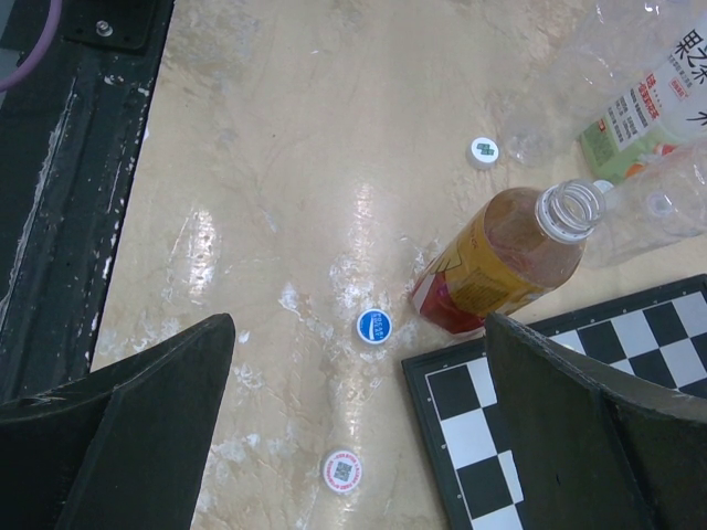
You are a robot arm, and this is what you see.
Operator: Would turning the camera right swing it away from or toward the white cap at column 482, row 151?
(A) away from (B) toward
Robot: (B) toward
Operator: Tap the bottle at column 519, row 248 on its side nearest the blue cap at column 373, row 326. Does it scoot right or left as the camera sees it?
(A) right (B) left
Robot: (A) right
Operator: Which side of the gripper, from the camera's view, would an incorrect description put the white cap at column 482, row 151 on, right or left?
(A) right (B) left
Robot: (B) left
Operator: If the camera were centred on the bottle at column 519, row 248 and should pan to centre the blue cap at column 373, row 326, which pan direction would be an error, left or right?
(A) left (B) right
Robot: (B) right
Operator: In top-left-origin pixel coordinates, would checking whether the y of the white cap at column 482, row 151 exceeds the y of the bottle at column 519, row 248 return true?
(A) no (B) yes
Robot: (A) no
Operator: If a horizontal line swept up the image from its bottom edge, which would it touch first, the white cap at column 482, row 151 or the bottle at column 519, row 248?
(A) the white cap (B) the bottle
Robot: (B) the bottle
